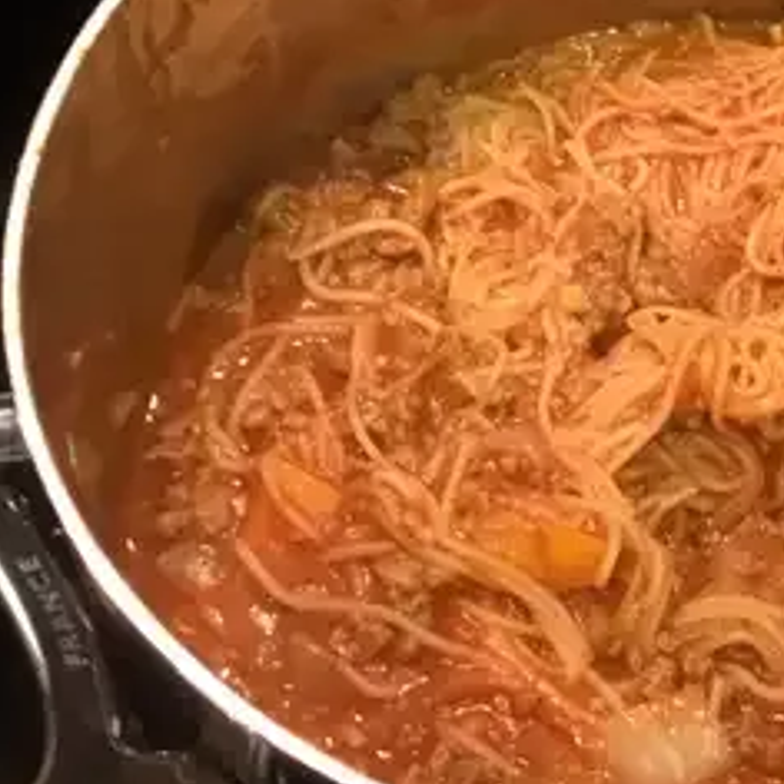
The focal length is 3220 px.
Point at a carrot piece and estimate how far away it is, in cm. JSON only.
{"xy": [556, 553], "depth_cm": 59.5}
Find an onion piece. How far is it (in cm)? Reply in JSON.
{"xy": [662, 759], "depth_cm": 56.9}
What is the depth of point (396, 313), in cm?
63.7
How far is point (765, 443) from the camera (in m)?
0.62
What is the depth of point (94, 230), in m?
0.59
